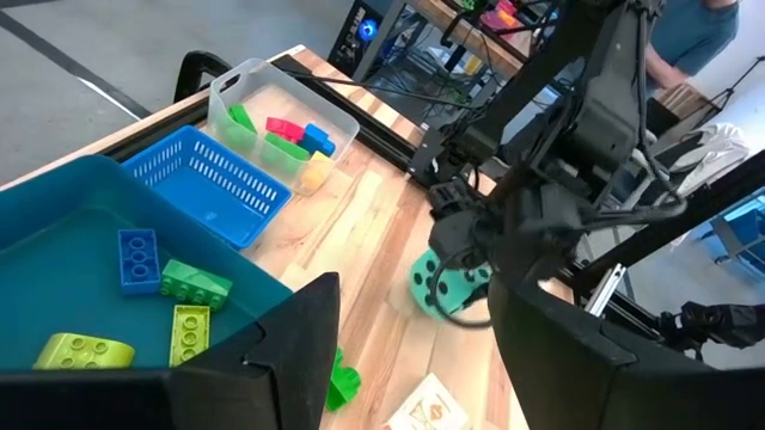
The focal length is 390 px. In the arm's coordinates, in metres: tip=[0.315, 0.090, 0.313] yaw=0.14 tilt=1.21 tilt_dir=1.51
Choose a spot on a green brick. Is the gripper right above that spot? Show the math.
Green brick: pixel (197, 287)
Where the gripper would land: below the image
Error right in the image ≈ -0.071 m
Error up in the image ≈ 0.160 m
Image right, in the arm's axes = (cos(yaw), sin(yaw)) = (cos(0.14), sin(0.14)) = (0.990, 0.140)
Image up, in the arm's axes = (-sin(yaw), cos(yaw)) = (-0.140, 0.990)
Move = error right × image right + error up × image up = -0.071 × (0.990, 0.140) + 0.160 × (-0.140, 0.990) = (-0.093, 0.148) m
Goal = tip + move = (0.315, 0.090) + (-0.093, 0.148) = (0.222, 0.238) m
Distance to move = √((-0.093)² + 0.148²) = 0.175 m
Lined up (within 0.02 m)? 0.175 ≥ 0.02, so no
